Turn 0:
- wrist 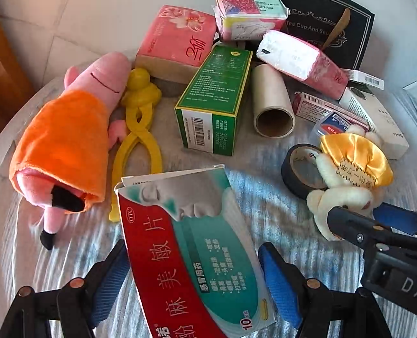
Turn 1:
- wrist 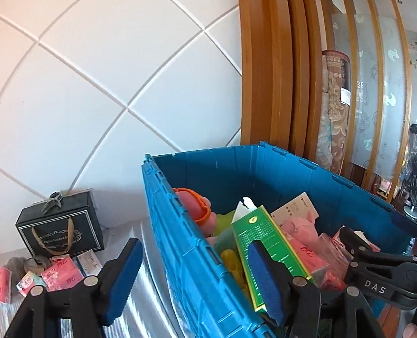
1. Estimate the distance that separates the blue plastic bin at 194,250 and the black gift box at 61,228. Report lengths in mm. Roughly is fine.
About 481 mm
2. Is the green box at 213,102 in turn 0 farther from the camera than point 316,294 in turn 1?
Yes
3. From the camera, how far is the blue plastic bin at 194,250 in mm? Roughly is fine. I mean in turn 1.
About 207 mm
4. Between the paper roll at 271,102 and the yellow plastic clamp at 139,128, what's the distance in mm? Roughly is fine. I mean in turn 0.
About 135 mm
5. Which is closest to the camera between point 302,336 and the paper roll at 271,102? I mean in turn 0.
Point 302,336
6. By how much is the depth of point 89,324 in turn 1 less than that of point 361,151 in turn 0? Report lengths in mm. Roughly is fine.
81 mm
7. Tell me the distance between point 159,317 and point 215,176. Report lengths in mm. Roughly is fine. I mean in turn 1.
About 431 mm
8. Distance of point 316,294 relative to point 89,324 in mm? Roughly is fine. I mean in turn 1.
About 89 mm
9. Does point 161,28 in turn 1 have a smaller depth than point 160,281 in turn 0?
No
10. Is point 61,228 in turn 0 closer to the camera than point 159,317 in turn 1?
Yes
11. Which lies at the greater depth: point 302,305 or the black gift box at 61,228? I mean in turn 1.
The black gift box at 61,228
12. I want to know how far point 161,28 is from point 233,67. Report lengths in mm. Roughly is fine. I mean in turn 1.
About 326 mm
